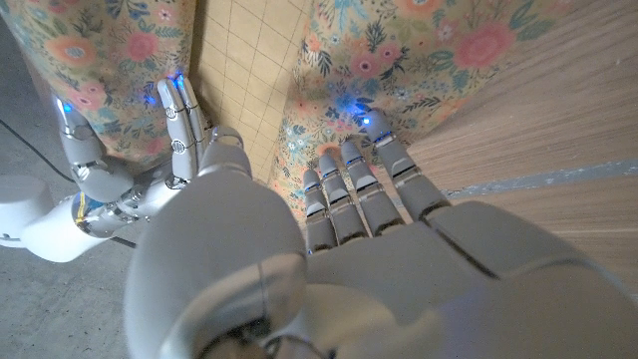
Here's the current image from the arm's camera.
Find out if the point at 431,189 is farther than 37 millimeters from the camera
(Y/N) Y
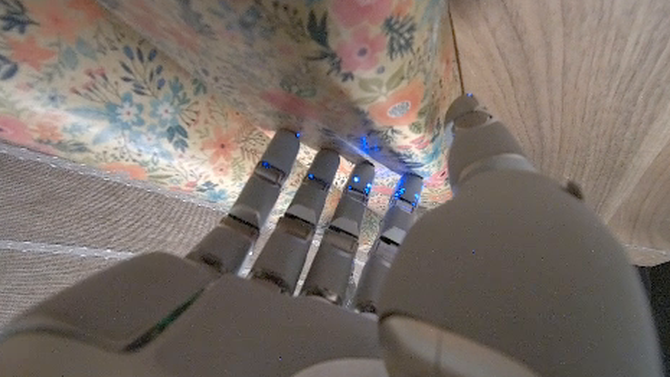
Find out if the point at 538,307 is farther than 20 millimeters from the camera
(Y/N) Y
